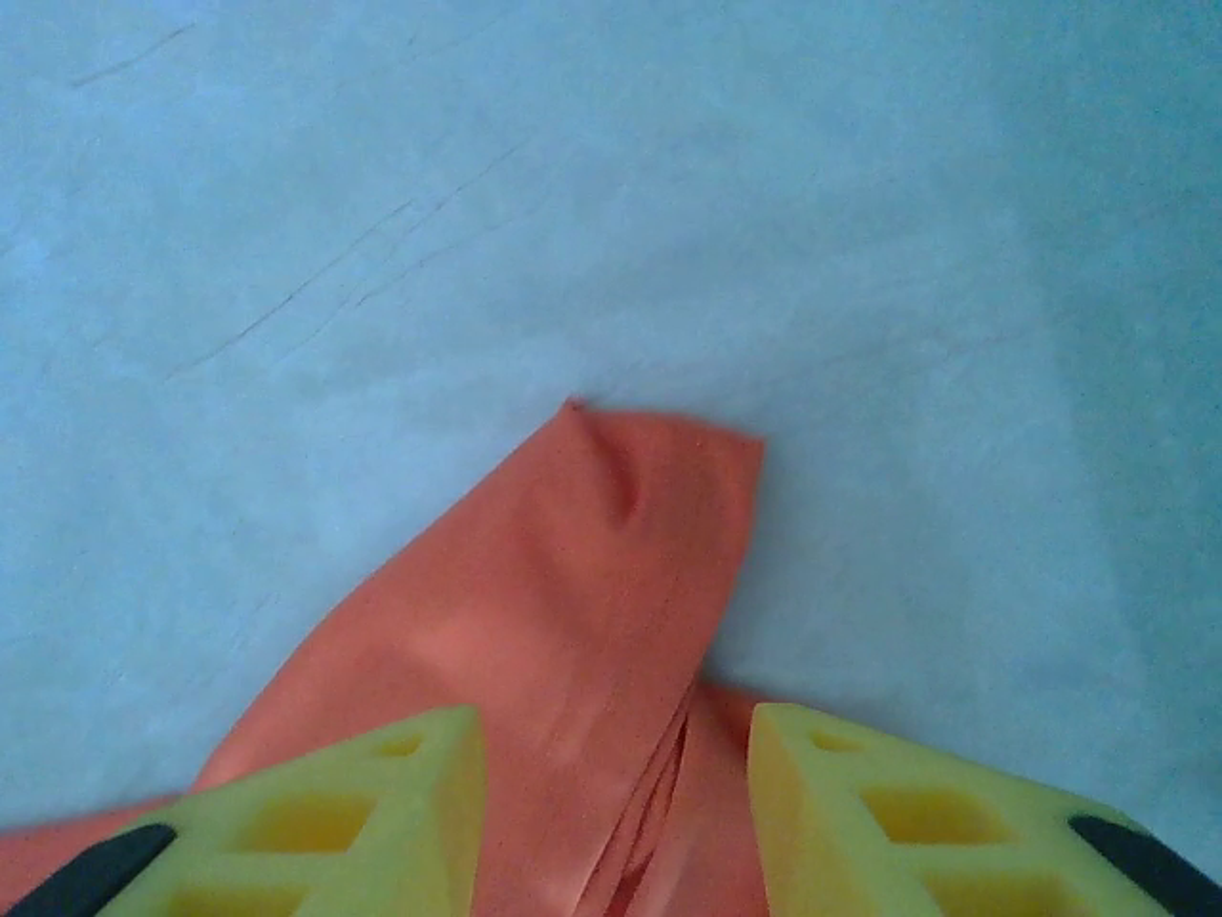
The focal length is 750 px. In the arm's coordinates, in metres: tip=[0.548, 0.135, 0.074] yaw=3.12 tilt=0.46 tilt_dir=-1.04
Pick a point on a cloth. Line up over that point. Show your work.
Cloth: pixel (558, 602)
Going straight down, the gripper lands at: (674, 640)
Gap right in the picture ~ -0.021 m
Gap up in the picture ~ 0.007 m
Picture right, in the arm's axes = (cos(yaw), sin(yaw)) = (cos(3.12), sin(3.12)) = (-1.000, 0.022)
Picture up, in the arm's axes = (-sin(yaw), cos(yaw)) = (-0.022, -1.000)
Move = gap right * picture right + gap up * picture up = -0.021 * (-1.000, 0.022) + 0.007 * (-0.022, -1.000) = (0.021, -0.007) m
Target = tip + move = (0.548, 0.135) + (0.021, -0.007) = (0.569, 0.128) m
Length of the move = sqrt(0.021**2 + (-0.007)**2) = 0.022 m
Lined up to begin with (within 0.02 m)? 0.022 >= 0.02, so no
